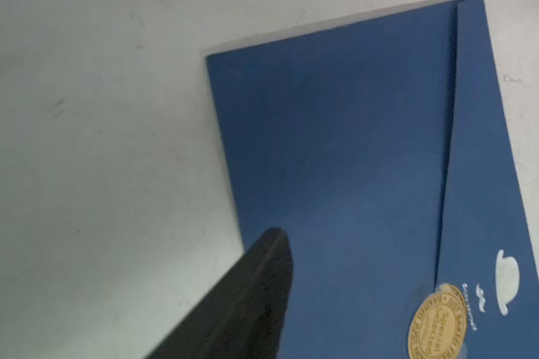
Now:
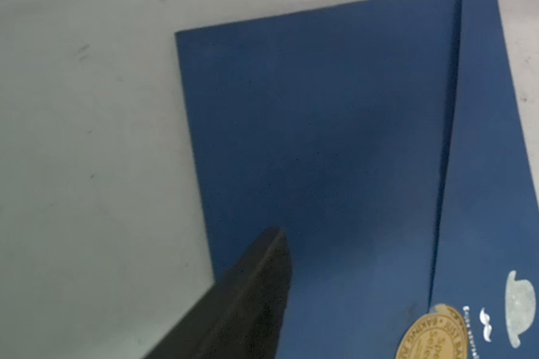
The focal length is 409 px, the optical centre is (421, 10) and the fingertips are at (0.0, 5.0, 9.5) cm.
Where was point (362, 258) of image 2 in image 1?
[373, 252]
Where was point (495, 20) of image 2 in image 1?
[484, 34]
